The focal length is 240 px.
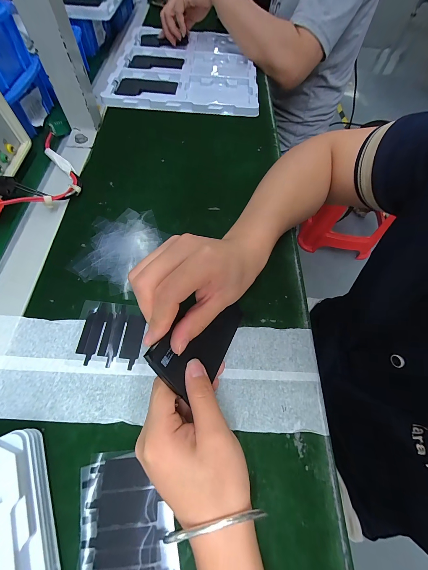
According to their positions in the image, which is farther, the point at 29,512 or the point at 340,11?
the point at 340,11

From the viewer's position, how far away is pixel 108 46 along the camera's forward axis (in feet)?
1.66

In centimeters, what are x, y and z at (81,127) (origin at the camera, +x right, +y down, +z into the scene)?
(-20.9, -25.0, 36.2)

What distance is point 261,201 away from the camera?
0.26 m

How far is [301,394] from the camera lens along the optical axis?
227 mm

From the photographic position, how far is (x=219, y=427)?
0.510 ft

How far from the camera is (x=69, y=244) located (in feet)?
0.92

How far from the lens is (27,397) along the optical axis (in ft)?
0.70

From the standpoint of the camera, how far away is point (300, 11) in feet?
1.39

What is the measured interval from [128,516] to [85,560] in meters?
0.03

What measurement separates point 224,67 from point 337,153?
0.42 meters

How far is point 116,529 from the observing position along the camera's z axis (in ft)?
0.59

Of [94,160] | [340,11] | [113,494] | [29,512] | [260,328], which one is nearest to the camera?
[29,512]

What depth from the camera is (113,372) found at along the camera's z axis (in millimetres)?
226

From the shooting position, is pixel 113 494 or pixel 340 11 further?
pixel 340 11

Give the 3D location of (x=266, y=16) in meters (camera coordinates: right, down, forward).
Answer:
(0.099, -0.510, 0.434)

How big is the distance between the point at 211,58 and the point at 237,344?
0.60m

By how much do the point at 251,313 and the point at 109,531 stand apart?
0.21m

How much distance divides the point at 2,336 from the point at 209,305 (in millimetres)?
212

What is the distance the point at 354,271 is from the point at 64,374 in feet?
4.23

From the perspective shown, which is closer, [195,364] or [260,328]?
[195,364]

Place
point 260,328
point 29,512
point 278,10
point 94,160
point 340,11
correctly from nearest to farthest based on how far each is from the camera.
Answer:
point 29,512 → point 260,328 → point 94,160 → point 340,11 → point 278,10

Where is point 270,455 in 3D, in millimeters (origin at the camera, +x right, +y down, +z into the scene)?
(47, 142, 205)
